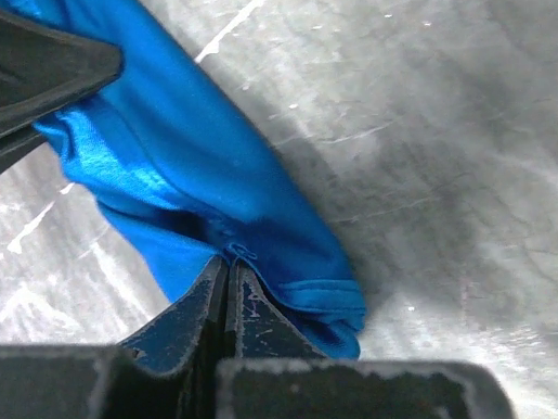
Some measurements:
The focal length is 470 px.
[request] the depth at the spot at pixel (423,185)?
[reply] 5.1in.
[request] In this image, which is closer: the spot at pixel (481,256) or the spot at pixel (412,346)?
[reply] The spot at pixel (481,256).
[request] Compare the spot at pixel (137,385) with the spot at pixel (390,35): which one is closer to the camera?
[reply] The spot at pixel (137,385).
